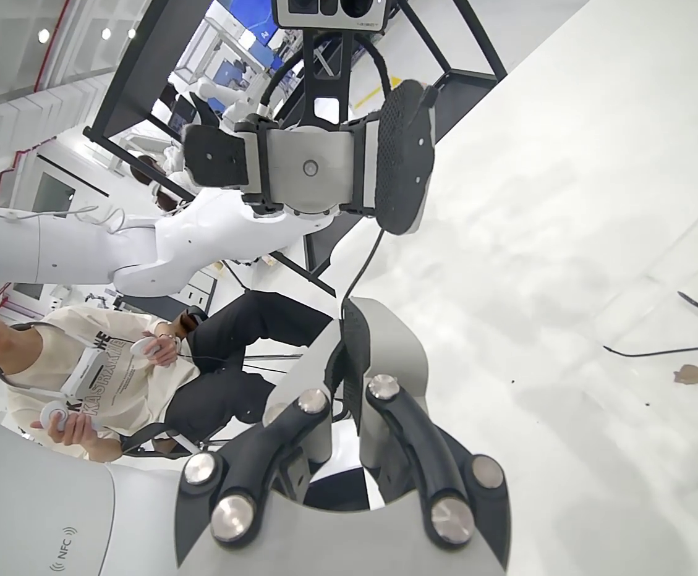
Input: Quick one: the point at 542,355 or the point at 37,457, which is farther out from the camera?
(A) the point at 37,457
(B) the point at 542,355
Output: (A)
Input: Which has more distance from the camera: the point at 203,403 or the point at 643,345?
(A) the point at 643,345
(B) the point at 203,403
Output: (B)
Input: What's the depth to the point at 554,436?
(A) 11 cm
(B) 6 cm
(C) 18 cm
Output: (C)
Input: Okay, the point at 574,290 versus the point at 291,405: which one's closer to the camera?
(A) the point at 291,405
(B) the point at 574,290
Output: (A)
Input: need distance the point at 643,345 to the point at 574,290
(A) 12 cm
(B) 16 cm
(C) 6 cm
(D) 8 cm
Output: (C)
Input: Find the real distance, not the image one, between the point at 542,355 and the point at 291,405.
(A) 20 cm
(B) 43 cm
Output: (A)
